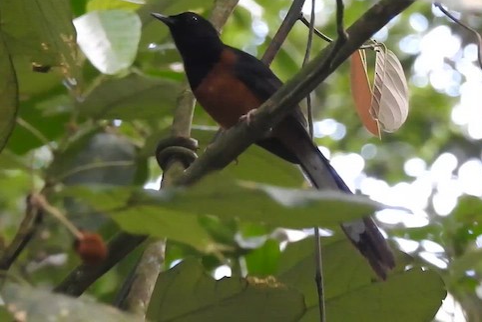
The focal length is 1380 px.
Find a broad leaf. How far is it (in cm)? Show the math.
Position in the image: (131, 98)
Edges: (80, 104), (179, 92)
Apparent span = √((179 - 80)² + (104 - 92)²) = 100 px
True span ≈ 7.9 cm
Distance from the camera = focal length × true span / apparent span = 1380 × 7.9 / 100 = 109.0 cm
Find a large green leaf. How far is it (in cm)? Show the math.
Position in the image: (236, 203)
Edges: (65, 194), (382, 206)
Apparent span = √((382 - 65)² + (206 - 194)²) = 317 px
True span ≈ 15.9 cm
Distance from the camera = focal length × true span / apparent span = 1380 × 15.9 / 317 = 69.2 cm
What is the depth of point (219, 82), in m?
1.444
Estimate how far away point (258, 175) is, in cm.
103.2
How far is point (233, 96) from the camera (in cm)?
144.2
